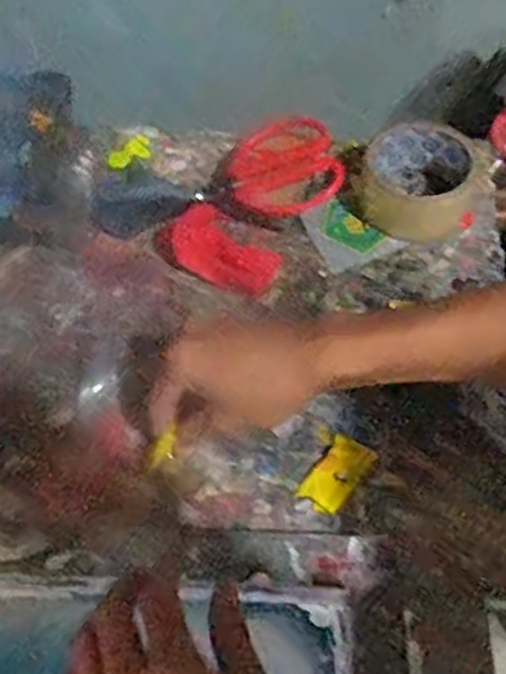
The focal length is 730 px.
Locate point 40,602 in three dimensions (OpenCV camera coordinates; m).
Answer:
(-0.132, 0.163, 0.446)

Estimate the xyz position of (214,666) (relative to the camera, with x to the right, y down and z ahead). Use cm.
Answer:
(-1.8, 14.8, 32.8)

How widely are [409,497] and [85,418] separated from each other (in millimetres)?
227

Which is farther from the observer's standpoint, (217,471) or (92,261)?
(92,261)

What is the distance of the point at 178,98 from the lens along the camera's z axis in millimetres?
1006

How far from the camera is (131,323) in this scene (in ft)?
1.836

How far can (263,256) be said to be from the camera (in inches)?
23.01

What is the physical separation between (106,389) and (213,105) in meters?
0.619

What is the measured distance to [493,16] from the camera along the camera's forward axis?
2.899ft

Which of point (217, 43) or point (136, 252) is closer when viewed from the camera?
point (136, 252)

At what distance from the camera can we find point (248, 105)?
3.312 feet

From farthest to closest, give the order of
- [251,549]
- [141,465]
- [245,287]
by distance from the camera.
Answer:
1. [245,287]
2. [141,465]
3. [251,549]

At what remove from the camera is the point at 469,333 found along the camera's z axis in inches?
16.54

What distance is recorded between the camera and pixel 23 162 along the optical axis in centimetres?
54.3

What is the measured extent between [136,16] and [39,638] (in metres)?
0.765

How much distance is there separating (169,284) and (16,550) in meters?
0.238

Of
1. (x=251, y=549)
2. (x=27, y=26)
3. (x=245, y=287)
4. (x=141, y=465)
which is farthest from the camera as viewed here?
(x=27, y=26)

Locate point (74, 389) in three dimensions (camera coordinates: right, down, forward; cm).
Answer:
(-13.0, 3.7, 52.1)

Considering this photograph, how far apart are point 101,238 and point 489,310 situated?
0.321 metres

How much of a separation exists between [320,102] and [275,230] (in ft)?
1.547

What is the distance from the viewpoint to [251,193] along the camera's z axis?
588 mm

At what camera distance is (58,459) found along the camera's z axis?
0.493m

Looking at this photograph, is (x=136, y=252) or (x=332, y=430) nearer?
(x=332, y=430)
